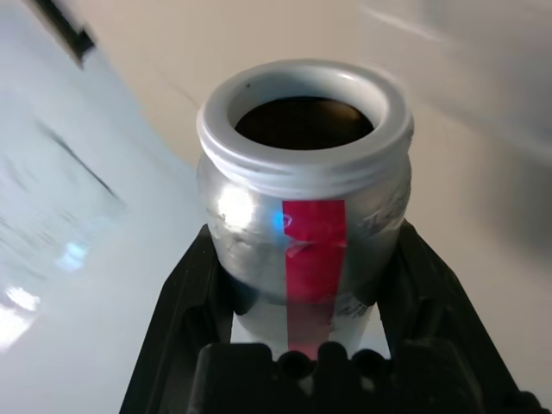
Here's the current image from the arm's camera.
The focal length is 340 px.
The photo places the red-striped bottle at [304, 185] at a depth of 65 millimeters.
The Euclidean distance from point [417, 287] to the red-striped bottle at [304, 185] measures 38 millimeters.
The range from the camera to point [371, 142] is 67 millimeters.
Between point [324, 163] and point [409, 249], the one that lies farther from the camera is point [409, 249].
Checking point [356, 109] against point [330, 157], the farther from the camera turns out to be point [356, 109].
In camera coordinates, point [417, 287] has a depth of 79 millimeters.
